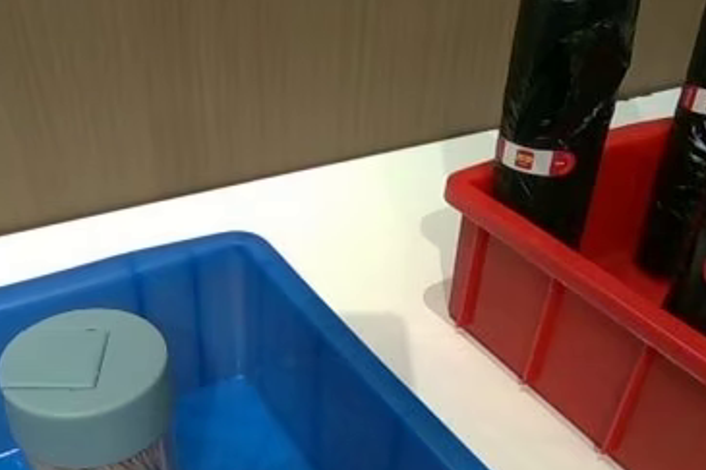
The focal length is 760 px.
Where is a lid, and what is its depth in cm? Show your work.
Location: (84, 374)
Endpoints: (7, 404), (166, 372)
Size in the image = √((166 - 7)² + (404 - 372)²) = 162 px
Physical size ≈ 4.3 cm
Distance = focal length × physical size / size in the image = 760 × 4.3 / 162 = 20.2 cm
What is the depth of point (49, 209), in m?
0.451
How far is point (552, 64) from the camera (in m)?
0.274
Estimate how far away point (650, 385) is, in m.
0.269
